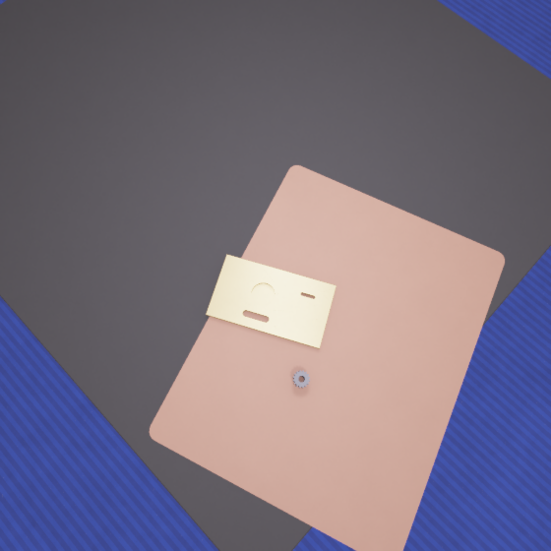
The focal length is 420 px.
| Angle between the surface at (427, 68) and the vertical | 90° |
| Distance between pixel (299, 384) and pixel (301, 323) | 0.093 m |
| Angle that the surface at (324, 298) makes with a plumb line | 90° |
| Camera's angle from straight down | 16° |
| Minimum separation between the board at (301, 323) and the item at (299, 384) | 0.039 m |
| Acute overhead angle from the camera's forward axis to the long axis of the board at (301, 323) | 74° |
